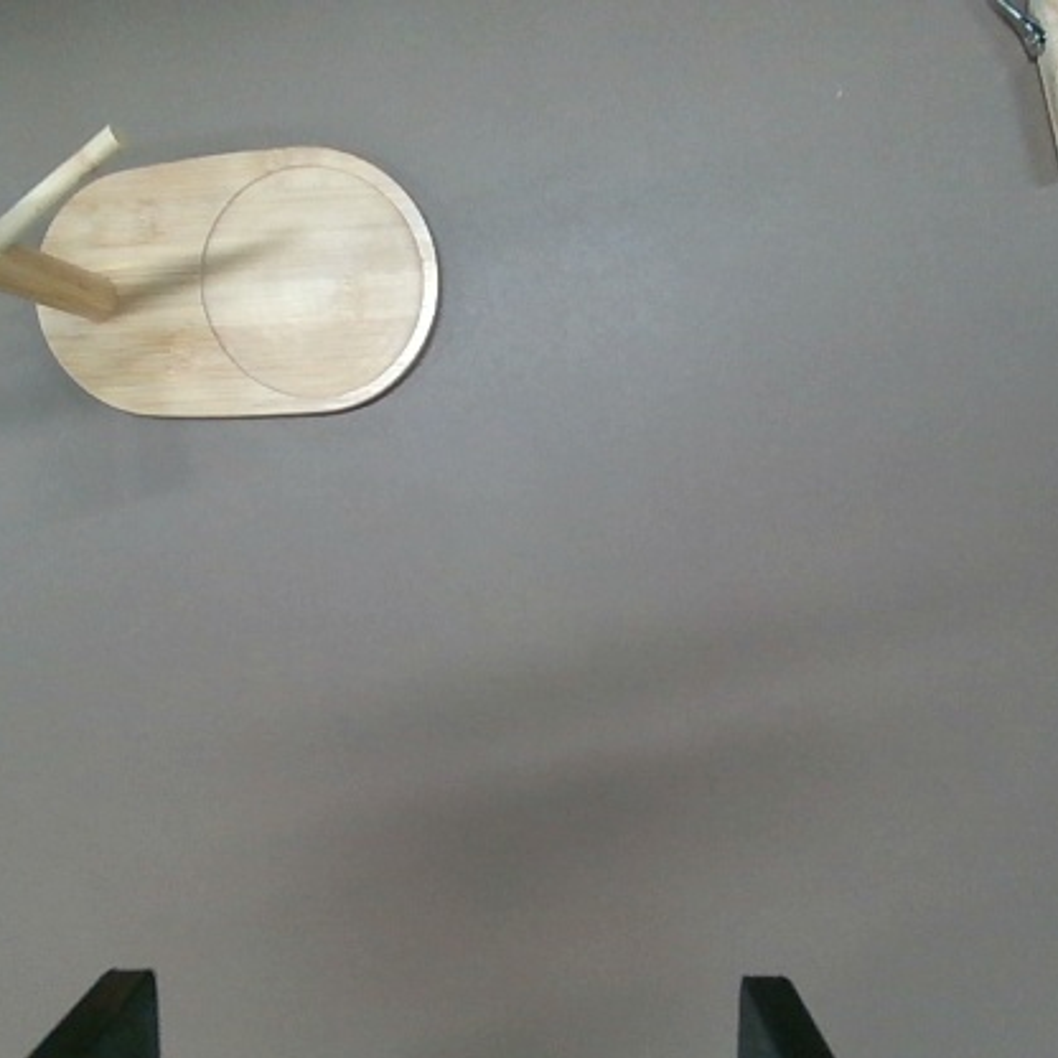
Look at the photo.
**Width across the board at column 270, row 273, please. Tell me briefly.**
176 mm or so.

